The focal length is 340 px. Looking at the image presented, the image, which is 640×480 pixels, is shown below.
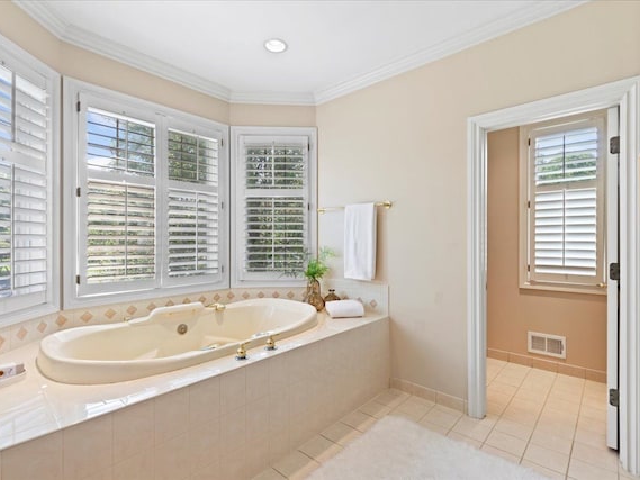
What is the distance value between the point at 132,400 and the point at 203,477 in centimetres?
52

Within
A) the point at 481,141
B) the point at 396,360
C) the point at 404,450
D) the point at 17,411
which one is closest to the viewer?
the point at 17,411

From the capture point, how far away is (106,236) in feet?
7.82

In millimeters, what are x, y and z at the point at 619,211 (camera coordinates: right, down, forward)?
(1620, -152, 1881)

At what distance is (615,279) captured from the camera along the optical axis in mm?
1896

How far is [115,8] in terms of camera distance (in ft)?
6.63

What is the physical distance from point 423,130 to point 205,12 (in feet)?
5.39

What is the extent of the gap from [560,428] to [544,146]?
229cm

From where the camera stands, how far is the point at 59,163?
7.01ft

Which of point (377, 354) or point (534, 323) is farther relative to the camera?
point (534, 323)

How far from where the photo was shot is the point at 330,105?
3.16 metres

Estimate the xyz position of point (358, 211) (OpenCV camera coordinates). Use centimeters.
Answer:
(32, -23, 287)

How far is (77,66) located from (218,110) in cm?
109

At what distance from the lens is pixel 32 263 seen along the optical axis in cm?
196

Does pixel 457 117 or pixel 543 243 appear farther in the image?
pixel 543 243

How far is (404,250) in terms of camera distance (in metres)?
2.69

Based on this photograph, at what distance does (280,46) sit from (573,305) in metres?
3.17

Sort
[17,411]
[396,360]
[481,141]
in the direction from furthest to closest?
[396,360] > [481,141] > [17,411]

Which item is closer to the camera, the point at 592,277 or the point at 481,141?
the point at 481,141

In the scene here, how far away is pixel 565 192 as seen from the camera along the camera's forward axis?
9.84ft

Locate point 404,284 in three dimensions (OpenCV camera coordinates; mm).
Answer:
(657, 350, 2691)

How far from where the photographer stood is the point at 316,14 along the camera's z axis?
2099 millimetres

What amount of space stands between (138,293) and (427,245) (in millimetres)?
2180
